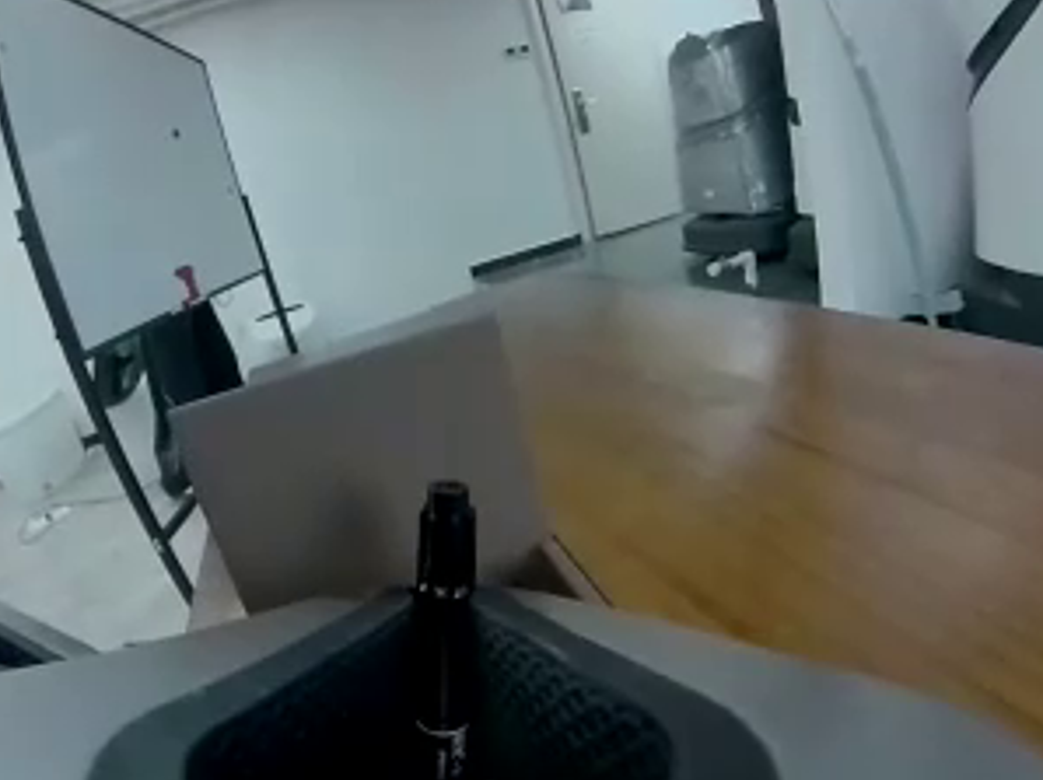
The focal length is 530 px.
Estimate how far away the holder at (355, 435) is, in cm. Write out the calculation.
Actual size ~ 7.8 cm
Opposite edges: (205, 516), (524, 436)
Size in the image = sqrt((524 - 205)**2 + (516 - 436)**2) = 329 px
Distance = focal length * actual size / size in the image = 530 * 7.8 / 329 = 12.6 cm
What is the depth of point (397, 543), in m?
0.121
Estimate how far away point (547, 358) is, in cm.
54.5
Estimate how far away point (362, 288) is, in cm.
338.6
